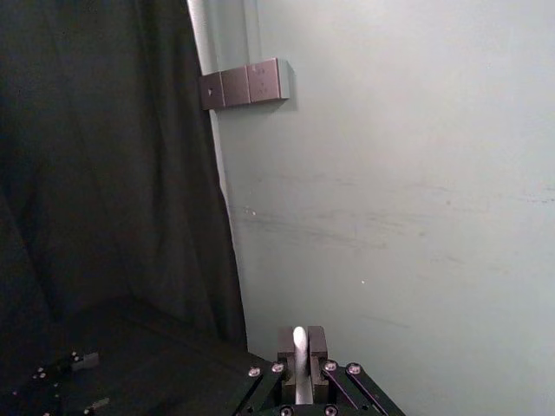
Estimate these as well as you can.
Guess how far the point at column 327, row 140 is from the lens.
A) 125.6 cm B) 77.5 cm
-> B)
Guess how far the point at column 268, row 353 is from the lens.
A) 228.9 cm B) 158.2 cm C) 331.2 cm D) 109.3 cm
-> D)
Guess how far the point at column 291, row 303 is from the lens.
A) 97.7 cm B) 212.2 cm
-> A)
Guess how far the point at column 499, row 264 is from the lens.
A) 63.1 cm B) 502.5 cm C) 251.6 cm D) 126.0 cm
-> A)
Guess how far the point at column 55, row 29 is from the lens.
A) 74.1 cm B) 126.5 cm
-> A)
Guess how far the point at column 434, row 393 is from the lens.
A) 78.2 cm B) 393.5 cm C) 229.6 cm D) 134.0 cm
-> A)
